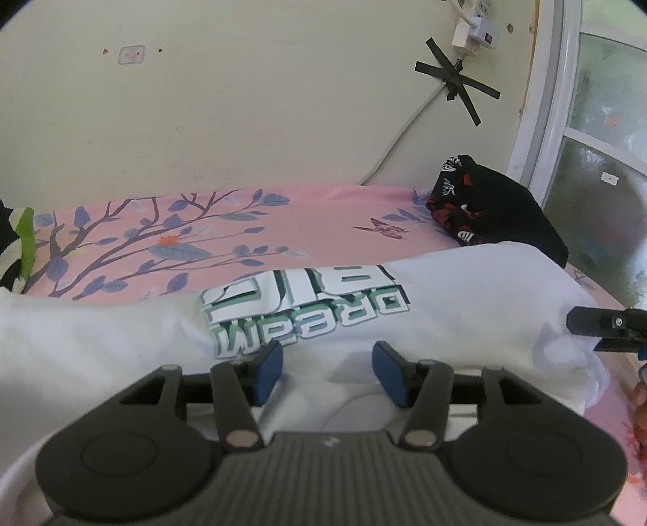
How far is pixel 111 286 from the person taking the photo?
19.5 centimetres

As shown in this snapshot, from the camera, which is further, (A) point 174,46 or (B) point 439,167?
(B) point 439,167

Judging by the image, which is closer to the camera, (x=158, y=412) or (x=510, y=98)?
(x=158, y=412)

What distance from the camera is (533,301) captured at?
17.4 centimetres

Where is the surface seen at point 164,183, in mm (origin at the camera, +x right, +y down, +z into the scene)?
(-220, -127, 345)

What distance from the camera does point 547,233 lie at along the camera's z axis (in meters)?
0.343

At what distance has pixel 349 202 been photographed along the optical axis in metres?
0.452

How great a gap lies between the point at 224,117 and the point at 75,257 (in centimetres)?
24.7

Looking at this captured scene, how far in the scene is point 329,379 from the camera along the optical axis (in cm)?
13.8

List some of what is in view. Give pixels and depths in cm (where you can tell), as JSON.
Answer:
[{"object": "white T-shirt", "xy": [465, 300], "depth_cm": 18.4}, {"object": "window", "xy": [599, 134]}, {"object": "pink bed", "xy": [324, 219], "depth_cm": 38.3}]

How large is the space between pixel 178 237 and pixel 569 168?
0.716 m

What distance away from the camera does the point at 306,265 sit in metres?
0.273

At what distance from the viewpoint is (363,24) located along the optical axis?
31.6 centimetres

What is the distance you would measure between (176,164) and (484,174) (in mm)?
442

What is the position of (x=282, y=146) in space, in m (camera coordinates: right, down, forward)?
(-0.065, -0.184, 0.387)

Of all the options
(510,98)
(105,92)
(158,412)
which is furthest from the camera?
(510,98)

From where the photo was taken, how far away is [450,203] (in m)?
0.406

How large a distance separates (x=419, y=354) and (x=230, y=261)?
18.1 centimetres
